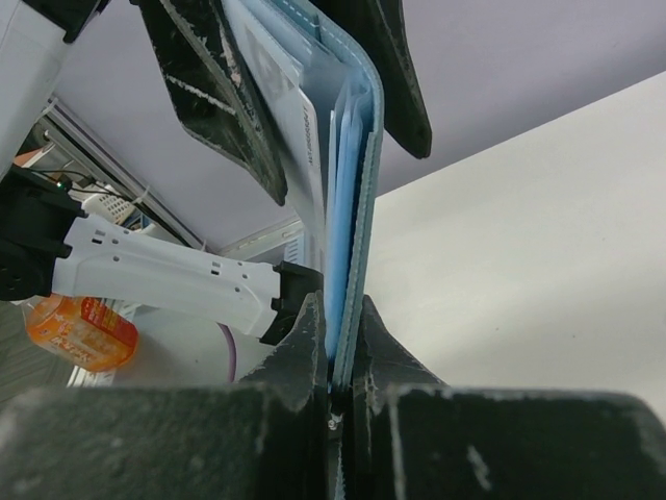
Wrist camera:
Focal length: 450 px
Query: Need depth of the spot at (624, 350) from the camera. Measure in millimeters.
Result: roughly 405 millimeters
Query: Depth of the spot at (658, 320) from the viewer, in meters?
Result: roughly 0.406 meters
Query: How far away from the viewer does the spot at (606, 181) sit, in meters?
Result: roughly 0.528 meters
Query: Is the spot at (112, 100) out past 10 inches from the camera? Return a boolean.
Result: true
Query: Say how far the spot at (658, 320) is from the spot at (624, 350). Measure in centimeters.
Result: roughly 4.3 centimeters
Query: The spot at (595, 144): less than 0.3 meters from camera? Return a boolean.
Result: false
